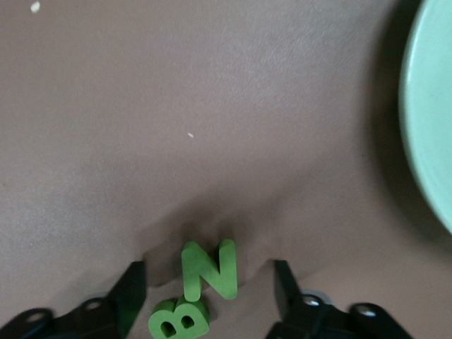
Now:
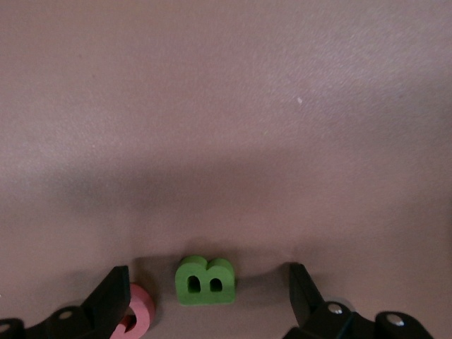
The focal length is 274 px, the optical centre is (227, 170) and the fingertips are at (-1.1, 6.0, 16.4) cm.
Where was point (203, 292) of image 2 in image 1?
[178, 332]
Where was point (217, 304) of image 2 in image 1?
[196, 337]
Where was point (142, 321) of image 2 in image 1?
out of view
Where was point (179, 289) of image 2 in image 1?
[156, 336]
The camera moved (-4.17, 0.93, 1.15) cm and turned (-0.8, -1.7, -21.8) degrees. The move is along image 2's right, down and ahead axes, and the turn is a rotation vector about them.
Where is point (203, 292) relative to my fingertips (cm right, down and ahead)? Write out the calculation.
In image 1: (178, 332)
Lens distortion: small
With the camera's turn undone = (178, 332) rotated by (0.8, 1.7, 21.8) degrees = (132, 298)
Shift in x = 132 - 203 = -71 px
Pixels from centre = 132 - 227 = -95 px
Depth = (focal length × move right - pixels from centre × move ahead) / shift = (274 × (-4.17) - (-95) × 1.15) / (-71) = (-1142.58 - (-109.25)) / (-71) = -1033.33 / (-71) = 14.6 cm
Right of the camera = (x - centre x) × depth / focal length = (203 - 227) × 14.6 / 274 = -1.3 cm
Down from the camera = (y - centre y) × depth / focal length = (292 - 170) × 14.6 / 274 = 6.5 cm
Offset = (right, down, depth) - fingertips = (-1.3, 6.5, 14.6) - (-1.1, 6.0, 16.4) = (-0.2, 0.5, -1.8) cm
Between the fingers? yes
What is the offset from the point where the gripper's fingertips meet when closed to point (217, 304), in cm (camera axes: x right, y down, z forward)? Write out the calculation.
In image 1: (196, 337)
Lens distortion: small
With the camera's turn undone = (196, 337) rotated by (0.8, 1.7, 21.8) degrees = (146, 309)
Shift in x = 146 - 217 = -71 px
Pixels from centre = 146 - 227 = -81 px
Depth = (focal length × move right - pixels from centre × move ahead) / shift = (274 × (-4.17) - (-81) × 1.15) / (-71) = (-1142.58 - (-93.15)) / (-71) = -1049.43 / (-71) = 14.8 cm
Right of the camera = (x - centre x) × depth / focal length = (217 - 227) × 14.8 / 274 = -0.5 cm
Down from the camera = (y - centre y) × depth / focal length = (304 - 170) × 14.8 / 274 = 7.2 cm
Offset = (right, down, depth) - fingertips = (-0.5, 7.2, 14.8) - (-1.1, 6.0, 16.4) = (0.6, 1.2, -1.6) cm
Between the fingers? maybe
